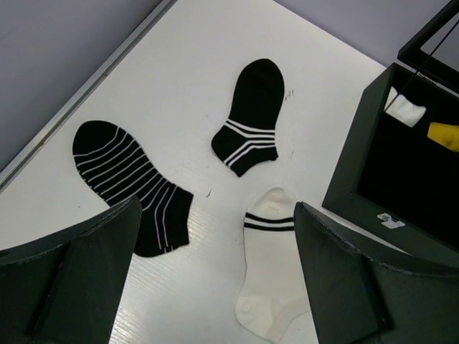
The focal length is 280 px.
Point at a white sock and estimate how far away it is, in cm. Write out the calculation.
Location: (402, 109)
Opposite edges: (396, 118), (407, 100)
Apparent span = √((407 - 396)² + (118 - 100)²) = 21 px
Actual span ≈ 3.5 cm
Distance from the camera = focal length × actual span / apparent span = 280 × 3.5 / 21 = 46.7 cm
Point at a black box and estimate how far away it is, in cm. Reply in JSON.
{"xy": [394, 186], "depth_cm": 40.8}
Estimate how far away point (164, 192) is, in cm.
37.4
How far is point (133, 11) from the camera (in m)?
0.471
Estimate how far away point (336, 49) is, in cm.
51.5
